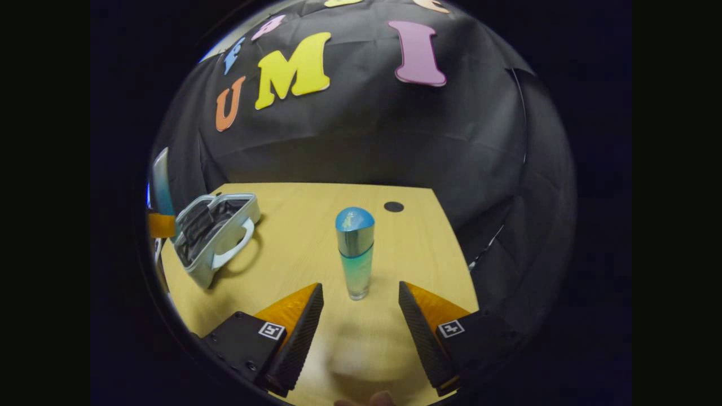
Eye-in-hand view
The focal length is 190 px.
- Depth reading at the suitcase seen at (x=217, y=237)? Measure in millimeters.
- 309 millimeters.
- At what distance from the camera does the surface at (x=373, y=184) appear? Measure in millimeters.
- 709 millimeters.
- The wooden table seen at (x=299, y=225) — depth? Measure in millimeters.
- 471 millimeters.
- How far from the camera would you say the surface at (x=328, y=273) is? Measure in millimeters.
- 334 millimeters.
